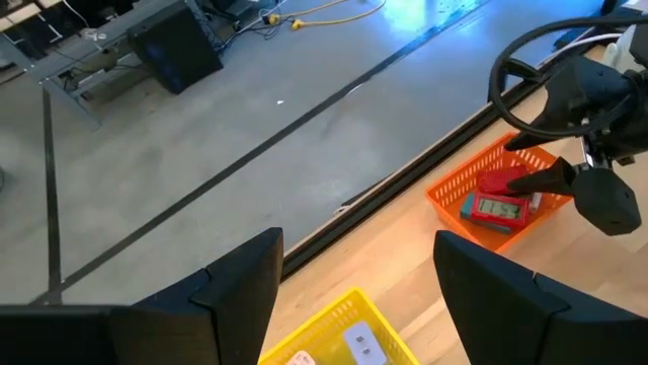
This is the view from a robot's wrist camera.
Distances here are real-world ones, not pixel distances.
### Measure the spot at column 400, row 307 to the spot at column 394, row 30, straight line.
7.7 feet

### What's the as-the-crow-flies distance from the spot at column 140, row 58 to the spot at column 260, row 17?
3.7 feet

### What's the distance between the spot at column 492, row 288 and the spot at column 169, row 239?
6.1 feet

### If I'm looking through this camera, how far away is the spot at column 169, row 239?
5.6 feet

